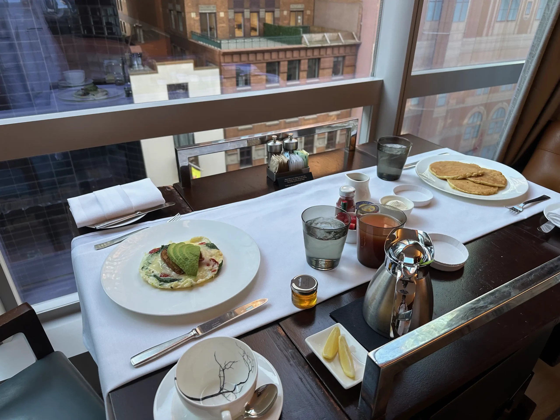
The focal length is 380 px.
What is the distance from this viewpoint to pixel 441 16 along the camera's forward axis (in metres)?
1.77

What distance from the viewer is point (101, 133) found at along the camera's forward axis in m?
1.24

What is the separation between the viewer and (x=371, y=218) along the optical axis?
2.69 ft

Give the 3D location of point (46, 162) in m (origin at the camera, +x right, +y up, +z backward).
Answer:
(-0.79, 0.16, -1.29)

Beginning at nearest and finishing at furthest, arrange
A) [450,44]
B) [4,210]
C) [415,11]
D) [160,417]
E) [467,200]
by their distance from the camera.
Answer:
[160,417], [467,200], [4,210], [415,11], [450,44]

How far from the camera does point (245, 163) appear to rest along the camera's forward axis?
5.02ft

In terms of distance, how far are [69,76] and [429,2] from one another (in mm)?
1471

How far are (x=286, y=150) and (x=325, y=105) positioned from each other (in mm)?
593

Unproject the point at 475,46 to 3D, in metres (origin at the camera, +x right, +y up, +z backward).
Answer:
(1.01, 0.84, -1.97)

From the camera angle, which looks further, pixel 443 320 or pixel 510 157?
pixel 510 157

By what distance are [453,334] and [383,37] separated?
156cm

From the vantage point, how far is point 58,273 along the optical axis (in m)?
1.56

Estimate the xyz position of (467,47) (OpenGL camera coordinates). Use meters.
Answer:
(0.96, 0.83, -1.94)

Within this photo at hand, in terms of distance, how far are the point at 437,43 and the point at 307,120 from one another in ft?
2.45

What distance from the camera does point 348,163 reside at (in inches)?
50.8

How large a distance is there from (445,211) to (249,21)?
101cm

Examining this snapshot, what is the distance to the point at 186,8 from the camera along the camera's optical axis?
52.6 inches

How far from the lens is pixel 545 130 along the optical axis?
1.70 meters

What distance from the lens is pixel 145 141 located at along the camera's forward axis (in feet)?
4.62

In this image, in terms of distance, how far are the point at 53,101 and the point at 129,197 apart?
54cm

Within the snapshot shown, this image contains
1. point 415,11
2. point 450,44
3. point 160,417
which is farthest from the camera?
point 450,44

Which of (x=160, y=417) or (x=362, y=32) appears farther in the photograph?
(x=362, y=32)

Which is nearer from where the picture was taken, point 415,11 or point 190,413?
point 190,413
